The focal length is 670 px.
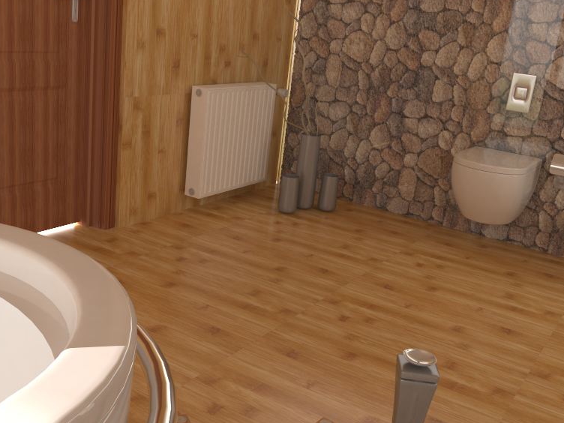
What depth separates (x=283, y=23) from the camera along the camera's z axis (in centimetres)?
415

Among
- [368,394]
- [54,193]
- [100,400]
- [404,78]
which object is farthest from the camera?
[404,78]

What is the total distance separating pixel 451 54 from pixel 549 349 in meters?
1.85

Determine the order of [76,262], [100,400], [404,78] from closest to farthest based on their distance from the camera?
[100,400], [76,262], [404,78]

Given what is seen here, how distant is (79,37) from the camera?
3014 mm

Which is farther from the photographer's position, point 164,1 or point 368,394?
point 164,1

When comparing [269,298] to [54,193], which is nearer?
[269,298]

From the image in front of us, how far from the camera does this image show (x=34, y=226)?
3.06 meters

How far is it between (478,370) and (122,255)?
1587mm

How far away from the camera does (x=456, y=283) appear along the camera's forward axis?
10.3 feet

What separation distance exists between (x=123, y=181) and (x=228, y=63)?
98cm

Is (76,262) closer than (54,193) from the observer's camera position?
Yes

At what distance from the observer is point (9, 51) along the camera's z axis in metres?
2.73

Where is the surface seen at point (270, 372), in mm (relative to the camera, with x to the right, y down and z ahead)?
(-38, 524, 2160)

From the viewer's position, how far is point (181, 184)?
12.0 feet

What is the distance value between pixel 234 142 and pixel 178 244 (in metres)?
0.84

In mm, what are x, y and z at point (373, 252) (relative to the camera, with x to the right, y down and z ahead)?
(464, 209, 3411)

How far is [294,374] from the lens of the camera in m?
2.16

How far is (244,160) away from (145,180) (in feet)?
2.35

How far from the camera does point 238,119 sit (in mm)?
3774

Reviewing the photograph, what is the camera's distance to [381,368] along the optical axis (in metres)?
2.27

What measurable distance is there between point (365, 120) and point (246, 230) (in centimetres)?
114

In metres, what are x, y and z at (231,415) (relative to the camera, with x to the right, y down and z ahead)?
(-0.15, 0.59, 1.90)
